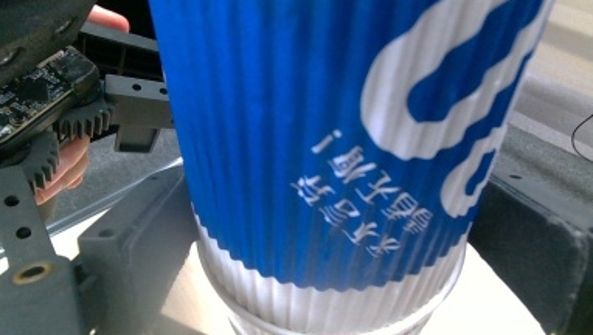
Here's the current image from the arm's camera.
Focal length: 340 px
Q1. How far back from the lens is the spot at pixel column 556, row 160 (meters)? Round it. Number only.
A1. 1.34

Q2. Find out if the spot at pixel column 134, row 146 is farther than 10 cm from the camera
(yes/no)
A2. Yes

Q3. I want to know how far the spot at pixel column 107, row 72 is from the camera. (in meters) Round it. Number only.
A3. 0.13

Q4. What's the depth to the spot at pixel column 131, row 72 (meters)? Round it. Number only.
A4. 0.14

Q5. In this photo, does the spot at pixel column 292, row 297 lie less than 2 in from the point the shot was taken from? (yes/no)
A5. No

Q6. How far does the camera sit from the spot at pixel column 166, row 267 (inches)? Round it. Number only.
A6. 3

